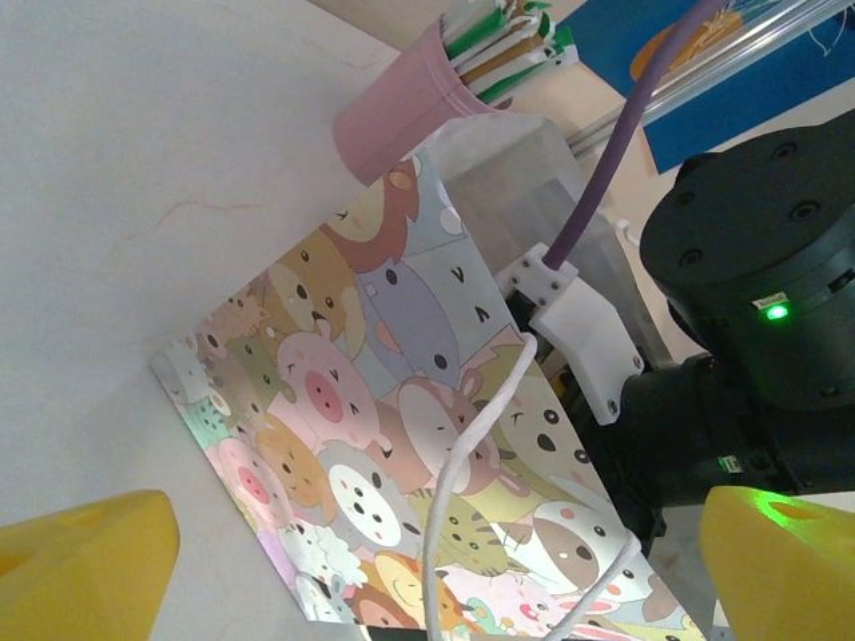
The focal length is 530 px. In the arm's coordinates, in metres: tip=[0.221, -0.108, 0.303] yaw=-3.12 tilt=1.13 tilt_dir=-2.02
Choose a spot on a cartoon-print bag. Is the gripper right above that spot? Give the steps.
Cartoon-print bag: pixel (327, 387)
Where the gripper would land: (64, 572)
Error right in the picture ≈ 0.051 m
Error up in the picture ≈ 0.072 m
Picture right, in the arm's axes = (cos(yaw), sin(yaw)) = (cos(-3.12), sin(-3.12)) = (-1.000, -0.022)
Picture up, in the arm's axes = (-sin(yaw), cos(yaw)) = (0.022, -1.000)
Move = error right · picture right + error up · picture up = 0.051 · (-1.000, -0.022) + 0.072 · (0.022, -1.000) = (-0.049, -0.073) m
Goal = tip + move = (0.221, -0.108) + (-0.049, -0.073) = (0.172, -0.181) m
Distance to move = √((-0.049)² + (-0.073)²) = 0.088 m
Lined up (within 0.02 m)? 0.088 ≥ 0.02, so no
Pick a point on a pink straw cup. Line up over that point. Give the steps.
Pink straw cup: pixel (420, 92)
Where the gripper would land: (64, 572)
Error right in the picture ≈ 0.140 m
Error up in the picture ≈ 0.381 m
Picture right, in the arm's axes = (cos(yaw), sin(yaw)) = (cos(-3.12), sin(-3.12)) = (-1.000, -0.022)
Picture up, in the arm's axes = (-sin(yaw), cos(yaw)) = (0.022, -1.000)
Move = error right · picture right + error up · picture up = 0.140 · (-1.000, -0.022) + 0.381 · (0.022, -1.000) = (-0.132, -0.384) m
Goal = tip + move = (0.221, -0.108) + (-0.132, -0.384) = (0.089, -0.492) m
Distance to move = √((-0.132)² + (-0.384)²) = 0.406 m
Lined up before the move (within 0.02 m)? 0.406 ≥ 0.02, so no
